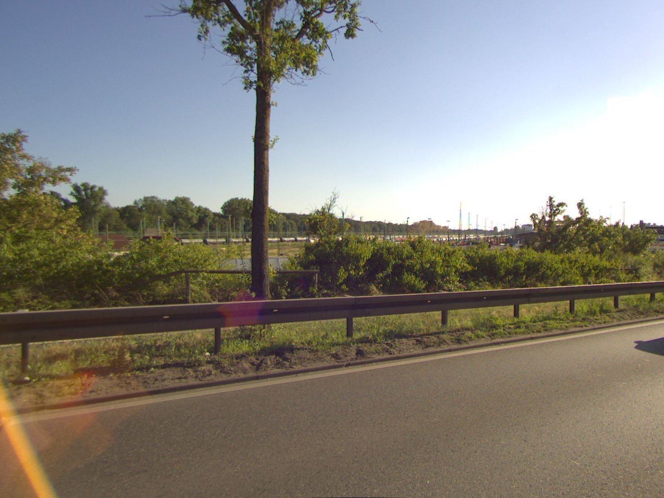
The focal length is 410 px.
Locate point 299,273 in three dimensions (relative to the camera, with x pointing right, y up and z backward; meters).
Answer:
(-0.81, -0.60, -10.45)

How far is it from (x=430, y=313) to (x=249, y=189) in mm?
4333

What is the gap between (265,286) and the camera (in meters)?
6.52

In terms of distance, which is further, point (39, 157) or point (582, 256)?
point (582, 256)

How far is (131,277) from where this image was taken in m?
9.13

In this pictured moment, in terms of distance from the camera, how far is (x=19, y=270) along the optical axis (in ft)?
29.2

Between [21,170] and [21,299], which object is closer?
[21,299]

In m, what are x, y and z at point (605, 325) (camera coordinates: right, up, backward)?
(5.66, -1.52, -8.10)

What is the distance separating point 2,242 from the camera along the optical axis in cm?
872

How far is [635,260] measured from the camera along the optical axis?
19.0m

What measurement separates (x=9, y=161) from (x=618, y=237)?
27222 millimetres

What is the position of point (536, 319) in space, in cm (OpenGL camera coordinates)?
(404, -133, -779)

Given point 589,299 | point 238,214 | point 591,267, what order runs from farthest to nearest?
point 591,267 → point 589,299 → point 238,214

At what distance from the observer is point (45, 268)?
9.21 meters

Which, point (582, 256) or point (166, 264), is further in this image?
point (582, 256)

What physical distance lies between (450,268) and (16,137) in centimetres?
1146

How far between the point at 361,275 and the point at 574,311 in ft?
17.0

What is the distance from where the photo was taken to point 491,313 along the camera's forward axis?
8.40 meters

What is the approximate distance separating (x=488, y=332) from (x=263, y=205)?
4335 mm

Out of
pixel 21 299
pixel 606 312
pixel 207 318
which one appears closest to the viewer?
pixel 207 318

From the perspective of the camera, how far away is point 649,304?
395 inches

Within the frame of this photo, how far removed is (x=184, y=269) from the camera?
8752 millimetres

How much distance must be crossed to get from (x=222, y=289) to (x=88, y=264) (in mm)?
2671
